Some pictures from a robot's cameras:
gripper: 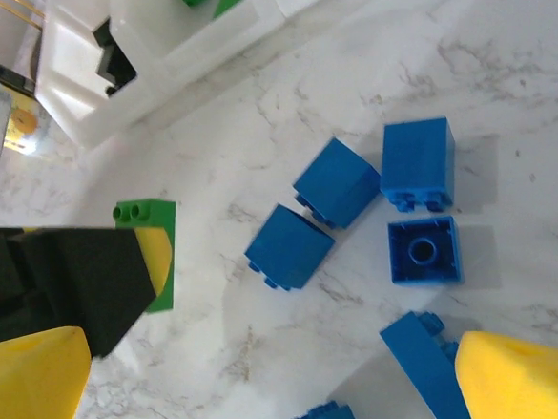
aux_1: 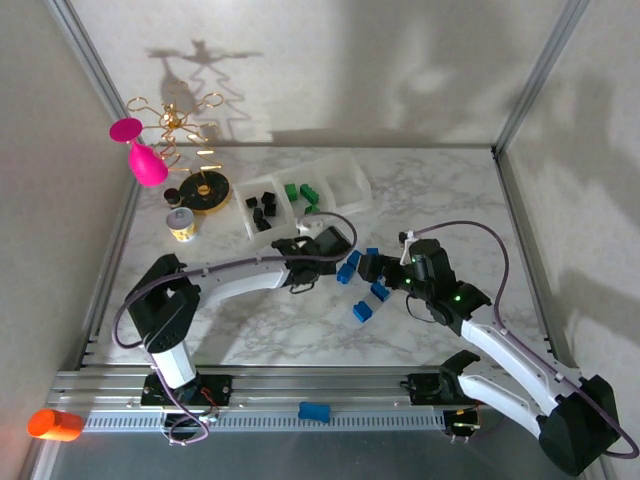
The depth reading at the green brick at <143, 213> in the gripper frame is 21 cm.
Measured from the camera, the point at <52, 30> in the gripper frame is 39 cm away.
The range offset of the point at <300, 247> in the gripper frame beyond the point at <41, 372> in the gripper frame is 14 cm.
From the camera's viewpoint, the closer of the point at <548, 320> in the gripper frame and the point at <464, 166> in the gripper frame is the point at <548, 320> in the gripper frame.
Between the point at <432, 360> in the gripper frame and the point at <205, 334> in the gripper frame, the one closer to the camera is the point at <432, 360> in the gripper frame.
